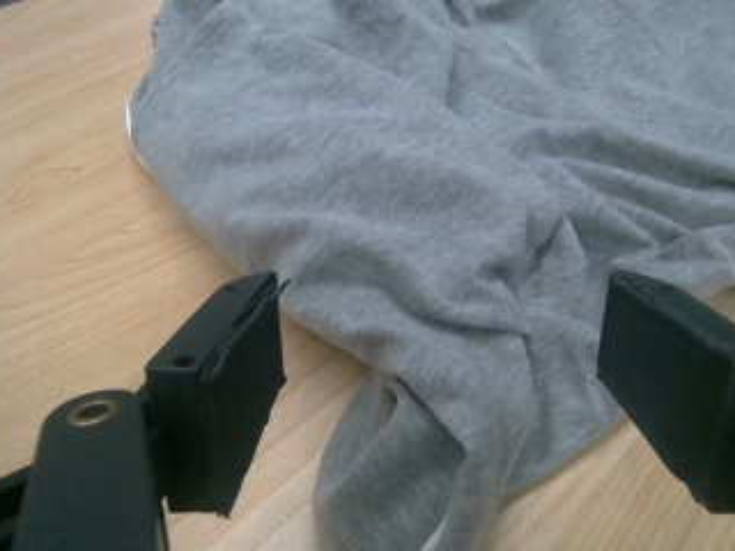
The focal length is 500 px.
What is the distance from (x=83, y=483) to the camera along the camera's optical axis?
54 mm

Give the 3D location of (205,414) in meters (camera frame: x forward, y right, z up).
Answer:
(0.069, -0.022, -0.019)

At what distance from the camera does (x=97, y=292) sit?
187 millimetres

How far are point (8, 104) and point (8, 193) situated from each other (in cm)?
7.1

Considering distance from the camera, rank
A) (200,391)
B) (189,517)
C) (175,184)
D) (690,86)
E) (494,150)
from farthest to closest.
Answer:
1. (690,86)
2. (175,184)
3. (494,150)
4. (189,517)
5. (200,391)

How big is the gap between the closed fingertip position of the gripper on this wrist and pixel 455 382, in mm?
20

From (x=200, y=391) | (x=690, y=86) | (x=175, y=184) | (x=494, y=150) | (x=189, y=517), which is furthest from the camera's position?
(x=690, y=86)

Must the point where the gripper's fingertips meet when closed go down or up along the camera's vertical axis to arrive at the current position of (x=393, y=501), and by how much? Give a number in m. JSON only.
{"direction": "down", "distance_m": 0.048}

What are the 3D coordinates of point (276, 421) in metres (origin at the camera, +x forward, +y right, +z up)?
(0.153, -0.027, -0.044)

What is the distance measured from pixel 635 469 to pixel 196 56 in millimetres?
218

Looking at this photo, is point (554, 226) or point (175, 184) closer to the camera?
point (554, 226)

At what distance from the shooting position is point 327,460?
0.469ft

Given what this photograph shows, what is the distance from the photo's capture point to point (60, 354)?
173mm

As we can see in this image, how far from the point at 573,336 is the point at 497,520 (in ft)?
0.180

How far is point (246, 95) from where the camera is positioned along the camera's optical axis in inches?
7.77

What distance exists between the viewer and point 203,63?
20.8 centimetres

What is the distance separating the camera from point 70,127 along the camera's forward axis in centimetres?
24.7

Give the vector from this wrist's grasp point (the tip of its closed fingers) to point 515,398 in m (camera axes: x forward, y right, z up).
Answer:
(0.009, 0.022, -0.023)

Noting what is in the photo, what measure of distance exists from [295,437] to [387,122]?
0.107m

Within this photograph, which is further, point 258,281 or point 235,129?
point 235,129

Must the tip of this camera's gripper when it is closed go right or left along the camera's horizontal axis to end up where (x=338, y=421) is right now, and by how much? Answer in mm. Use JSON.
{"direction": "left", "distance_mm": 23}

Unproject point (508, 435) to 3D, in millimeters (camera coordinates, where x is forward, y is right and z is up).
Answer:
(119, 34, -39)

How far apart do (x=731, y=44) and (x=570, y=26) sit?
75 millimetres

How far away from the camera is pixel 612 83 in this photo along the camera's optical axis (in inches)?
8.57

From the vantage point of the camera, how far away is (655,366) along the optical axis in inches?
3.10

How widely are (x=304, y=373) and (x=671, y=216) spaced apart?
0.422 feet
